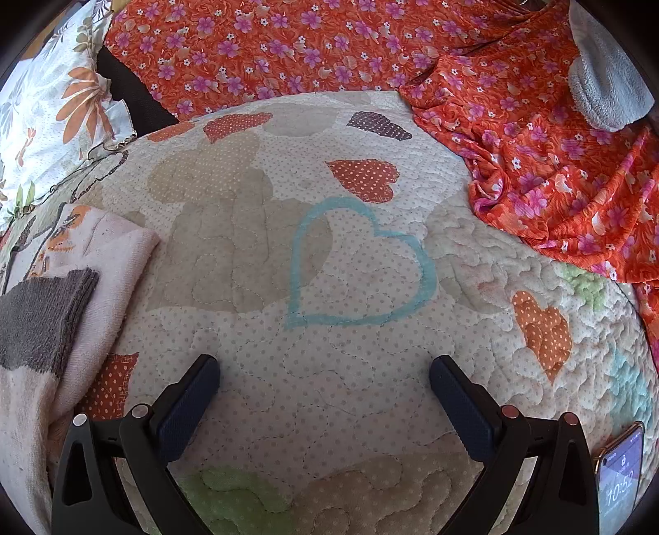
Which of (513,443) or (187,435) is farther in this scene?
(187,435)

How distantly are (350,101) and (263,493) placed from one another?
435 mm

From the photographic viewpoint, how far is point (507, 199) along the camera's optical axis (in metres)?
0.15

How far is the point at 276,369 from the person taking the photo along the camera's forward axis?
0.346 ft

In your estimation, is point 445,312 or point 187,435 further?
point 445,312

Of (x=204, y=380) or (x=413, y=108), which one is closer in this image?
(x=204, y=380)

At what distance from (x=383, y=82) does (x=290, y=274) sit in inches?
16.42

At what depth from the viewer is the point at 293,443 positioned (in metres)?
0.09

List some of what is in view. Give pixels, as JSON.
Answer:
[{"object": "phone", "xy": [622, 473]}]

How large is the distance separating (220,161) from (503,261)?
9.37 inches

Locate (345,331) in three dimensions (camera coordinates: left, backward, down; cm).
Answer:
(-0.9, -11.7, 2.3)

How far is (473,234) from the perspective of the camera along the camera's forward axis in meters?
0.15

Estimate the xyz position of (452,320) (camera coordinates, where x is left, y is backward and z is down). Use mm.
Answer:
(-65, -118, 19)

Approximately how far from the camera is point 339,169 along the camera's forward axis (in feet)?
0.61

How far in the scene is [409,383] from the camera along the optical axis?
10.1 cm

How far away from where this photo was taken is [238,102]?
33.0 cm

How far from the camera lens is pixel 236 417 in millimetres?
92

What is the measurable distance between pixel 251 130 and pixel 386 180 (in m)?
0.15
